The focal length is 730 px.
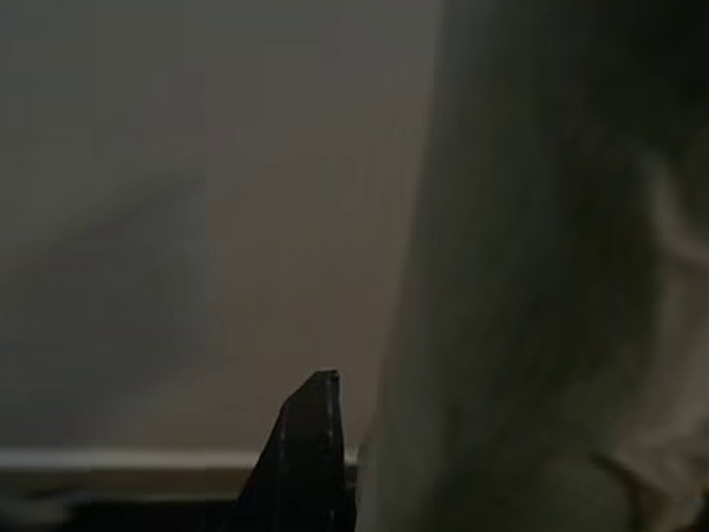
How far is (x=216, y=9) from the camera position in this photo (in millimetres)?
342

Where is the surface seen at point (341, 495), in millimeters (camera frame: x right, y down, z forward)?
(-1, 24, 73)

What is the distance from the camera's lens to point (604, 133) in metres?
0.044

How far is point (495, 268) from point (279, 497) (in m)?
0.038

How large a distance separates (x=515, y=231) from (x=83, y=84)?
346mm

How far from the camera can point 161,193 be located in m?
0.422

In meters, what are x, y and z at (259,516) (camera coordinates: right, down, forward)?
(-0.010, 0.026, 0.074)

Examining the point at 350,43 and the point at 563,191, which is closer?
the point at 563,191

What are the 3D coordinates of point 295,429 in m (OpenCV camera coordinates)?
(-0.007, 0.019, 0.084)

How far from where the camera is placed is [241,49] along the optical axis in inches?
14.22

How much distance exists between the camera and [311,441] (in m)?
0.081

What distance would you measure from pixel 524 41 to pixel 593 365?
22 millimetres

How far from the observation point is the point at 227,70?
1.211 feet

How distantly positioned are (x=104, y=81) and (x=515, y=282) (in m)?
0.345

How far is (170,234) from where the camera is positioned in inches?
17.76

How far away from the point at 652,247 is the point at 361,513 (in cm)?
3.2

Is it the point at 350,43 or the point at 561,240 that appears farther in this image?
the point at 350,43

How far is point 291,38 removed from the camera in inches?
14.34

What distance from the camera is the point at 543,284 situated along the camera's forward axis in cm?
4.9

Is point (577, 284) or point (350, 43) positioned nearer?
point (577, 284)
